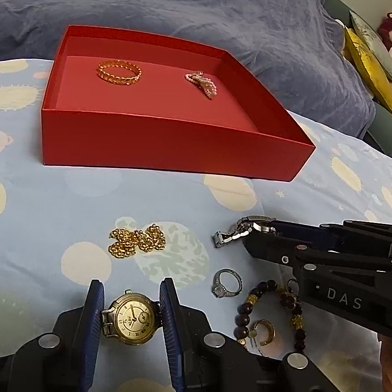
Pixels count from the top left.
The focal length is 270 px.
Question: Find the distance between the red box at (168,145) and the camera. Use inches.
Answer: Its depth is about 8.0 inches.

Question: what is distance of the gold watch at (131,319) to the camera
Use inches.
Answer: About 4.0 inches.

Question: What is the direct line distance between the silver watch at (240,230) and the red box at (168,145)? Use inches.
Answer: About 3.2 inches, straight-line.

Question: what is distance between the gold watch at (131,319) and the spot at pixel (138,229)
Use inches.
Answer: Best guess: 3.1 inches.

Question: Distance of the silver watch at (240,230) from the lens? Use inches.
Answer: It's 7.9 inches away.

